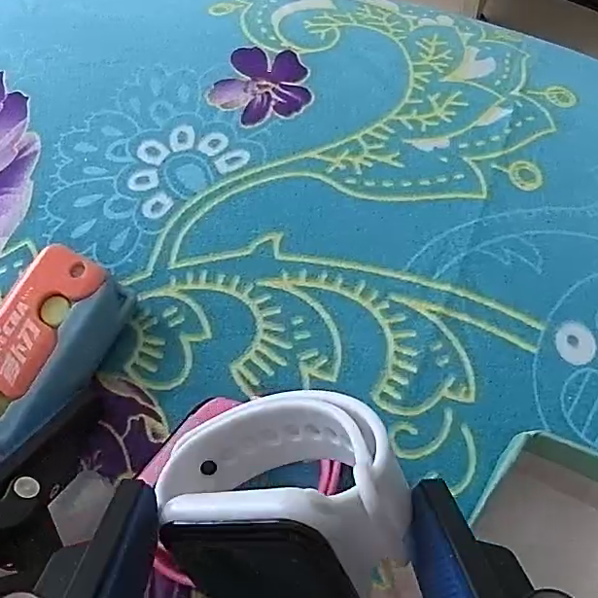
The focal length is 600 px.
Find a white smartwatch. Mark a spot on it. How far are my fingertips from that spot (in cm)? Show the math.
Where the fingertips would meet: at (281, 505), depth: about 12.9 cm
White smartwatch: at (265, 552), depth: about 10.1 cm
Forward = object depth - fingertip depth = 10.1 - 12.9 = -2.8 cm
Right of the fingertips: about -0.3 cm
Down from the fingertips: about 0.1 cm
Straight-line distance = sqrt(forward^2 + right^2 + down^2) = sqrt((-2.8)^2 + (-0.3)^2 + 0.1^2) = 2.8 cm
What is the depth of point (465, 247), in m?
0.192
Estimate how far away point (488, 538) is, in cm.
15.6
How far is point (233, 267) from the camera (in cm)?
20.0
